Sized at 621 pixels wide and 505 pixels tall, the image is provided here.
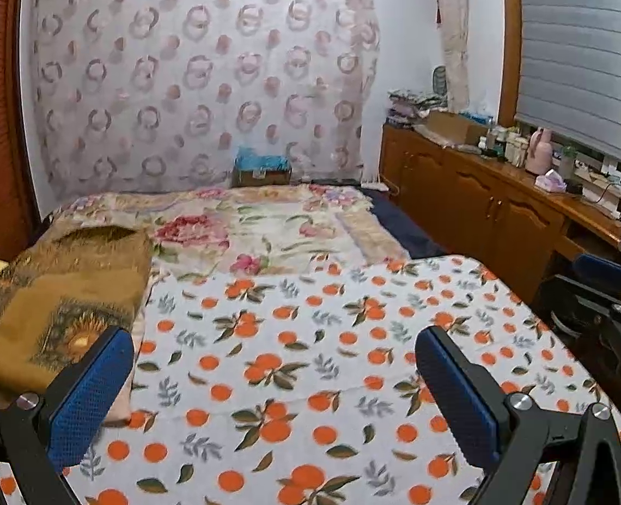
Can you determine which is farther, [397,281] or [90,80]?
[90,80]

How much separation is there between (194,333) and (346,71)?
2038 mm

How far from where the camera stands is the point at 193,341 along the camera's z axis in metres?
0.328

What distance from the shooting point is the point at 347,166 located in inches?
87.81

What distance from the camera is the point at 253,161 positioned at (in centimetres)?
195.6

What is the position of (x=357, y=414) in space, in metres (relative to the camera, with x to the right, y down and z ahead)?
(0.046, 0.149, 0.286)

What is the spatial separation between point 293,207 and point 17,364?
3.788 feet

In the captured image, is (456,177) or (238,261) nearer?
(238,261)

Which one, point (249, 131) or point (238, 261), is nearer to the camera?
point (238, 261)

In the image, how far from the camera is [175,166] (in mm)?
1902

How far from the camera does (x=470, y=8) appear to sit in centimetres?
157.3

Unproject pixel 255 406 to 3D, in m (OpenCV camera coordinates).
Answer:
(-0.045, 0.135, 0.272)

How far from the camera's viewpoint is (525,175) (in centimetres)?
134.6

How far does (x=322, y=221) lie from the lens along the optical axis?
1.214 meters

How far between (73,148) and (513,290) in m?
2.515

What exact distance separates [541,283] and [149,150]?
217.0cm

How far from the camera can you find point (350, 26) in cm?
178.3

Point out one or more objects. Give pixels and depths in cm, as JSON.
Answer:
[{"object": "brown patterned folded cloth", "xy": [62, 300], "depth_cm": 27.7}, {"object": "orange-print sheet", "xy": [309, 360], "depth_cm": 33.3}, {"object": "floral blanket", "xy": [254, 229], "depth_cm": 111.7}, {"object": "patterned curtain", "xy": [200, 77], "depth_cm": 170.0}]
